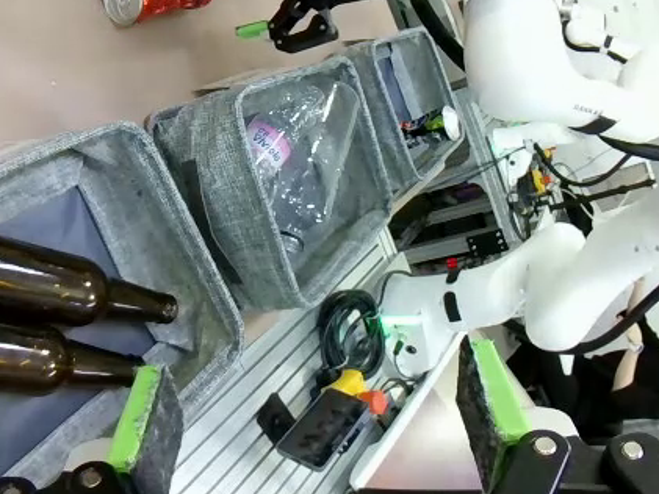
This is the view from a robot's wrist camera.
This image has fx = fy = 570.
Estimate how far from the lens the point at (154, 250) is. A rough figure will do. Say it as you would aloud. forty-seven centimetres
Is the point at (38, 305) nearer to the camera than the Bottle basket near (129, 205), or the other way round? the point at (38, 305)
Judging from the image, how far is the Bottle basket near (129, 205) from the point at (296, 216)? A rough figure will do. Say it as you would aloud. twenty-six centimetres
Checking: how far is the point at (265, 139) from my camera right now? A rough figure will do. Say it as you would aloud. sixty centimetres
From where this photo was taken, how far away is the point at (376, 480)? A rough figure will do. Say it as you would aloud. ninety centimetres
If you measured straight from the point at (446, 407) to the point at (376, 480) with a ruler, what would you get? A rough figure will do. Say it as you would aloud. twenty-eight centimetres
